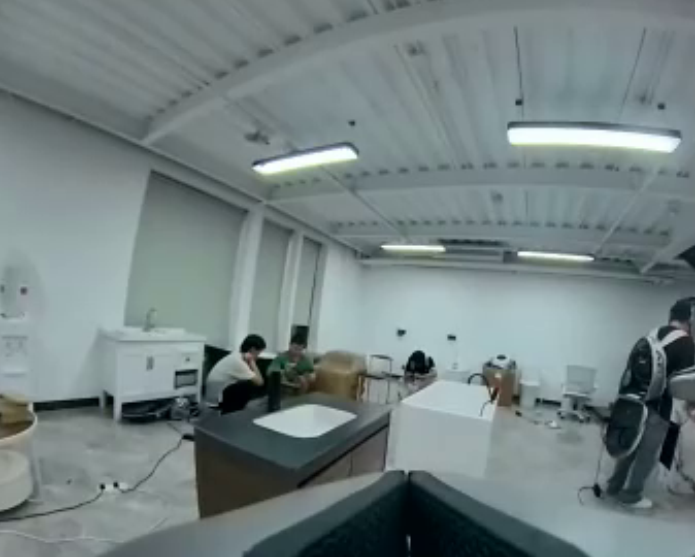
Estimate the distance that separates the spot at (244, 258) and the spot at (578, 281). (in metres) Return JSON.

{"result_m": 5.2}

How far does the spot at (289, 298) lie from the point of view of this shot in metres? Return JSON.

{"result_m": 5.2}

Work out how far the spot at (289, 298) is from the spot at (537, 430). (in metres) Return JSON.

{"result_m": 4.2}

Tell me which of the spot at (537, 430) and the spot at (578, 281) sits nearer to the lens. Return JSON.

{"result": "spot at (537, 430)"}

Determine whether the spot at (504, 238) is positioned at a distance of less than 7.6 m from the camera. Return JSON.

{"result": true}

